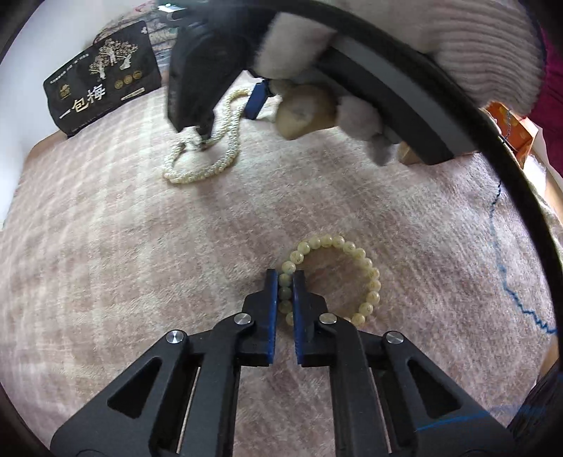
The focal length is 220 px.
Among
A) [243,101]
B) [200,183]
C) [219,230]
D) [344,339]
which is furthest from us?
[243,101]

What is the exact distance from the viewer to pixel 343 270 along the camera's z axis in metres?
0.120

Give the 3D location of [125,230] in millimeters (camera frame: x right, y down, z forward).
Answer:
(-119, 7, 133)

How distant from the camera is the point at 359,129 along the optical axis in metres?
0.077

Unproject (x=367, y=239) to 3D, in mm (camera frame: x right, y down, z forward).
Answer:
(54, 11, 131)

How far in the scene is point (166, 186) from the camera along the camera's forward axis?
155 millimetres

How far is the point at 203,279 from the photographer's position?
0.382 ft

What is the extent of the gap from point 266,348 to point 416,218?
13.6 centimetres

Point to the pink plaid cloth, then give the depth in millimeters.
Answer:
(105, 264), 117 millimeters

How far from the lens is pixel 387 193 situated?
5.96 inches

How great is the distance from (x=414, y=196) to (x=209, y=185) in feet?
0.527

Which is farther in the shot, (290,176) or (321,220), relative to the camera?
(290,176)

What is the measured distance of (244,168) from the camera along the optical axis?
163mm

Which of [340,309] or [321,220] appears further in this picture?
[321,220]

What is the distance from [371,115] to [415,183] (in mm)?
120

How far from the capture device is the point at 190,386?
0.182 feet

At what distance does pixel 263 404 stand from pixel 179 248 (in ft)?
0.344

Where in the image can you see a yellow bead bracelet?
(366, 266)

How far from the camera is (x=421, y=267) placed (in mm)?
119
